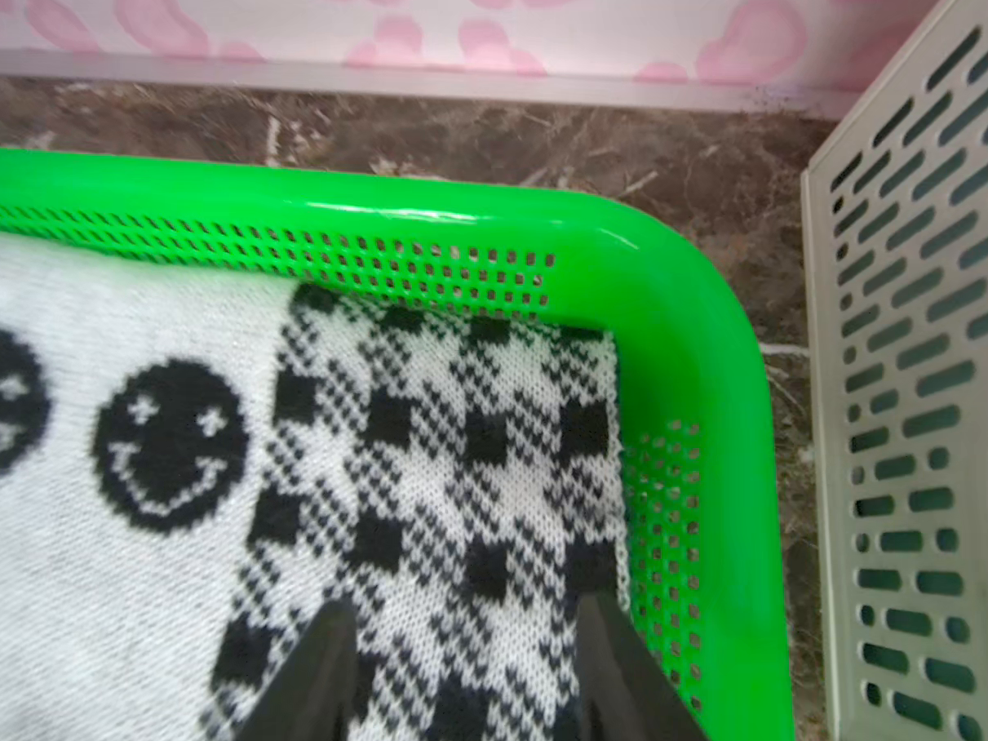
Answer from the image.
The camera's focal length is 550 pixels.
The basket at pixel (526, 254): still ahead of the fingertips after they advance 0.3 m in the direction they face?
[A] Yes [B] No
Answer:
B
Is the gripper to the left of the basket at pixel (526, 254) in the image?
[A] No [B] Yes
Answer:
B
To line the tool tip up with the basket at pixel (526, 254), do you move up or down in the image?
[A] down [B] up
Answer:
B
